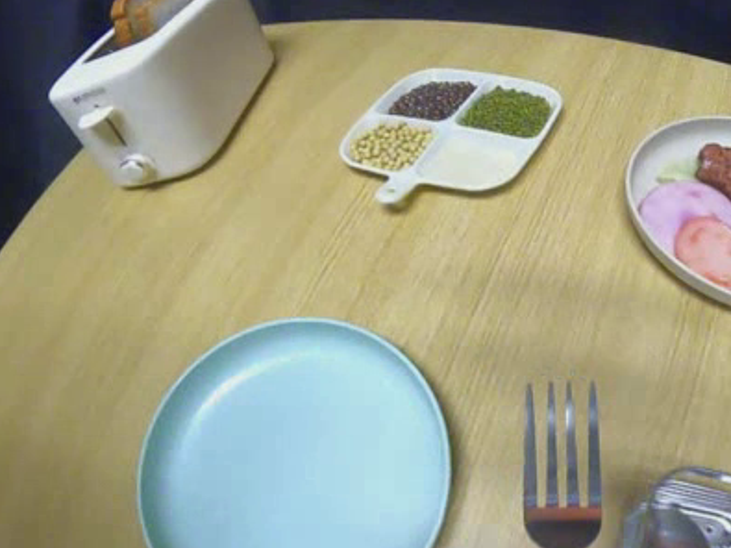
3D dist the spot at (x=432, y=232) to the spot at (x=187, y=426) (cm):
22.4
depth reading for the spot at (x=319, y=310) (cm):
41.9
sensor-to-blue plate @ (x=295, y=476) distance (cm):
34.2
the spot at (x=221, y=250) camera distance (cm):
48.1
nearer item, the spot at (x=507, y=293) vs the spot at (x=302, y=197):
spot at (x=507, y=293)
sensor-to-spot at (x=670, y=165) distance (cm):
41.2
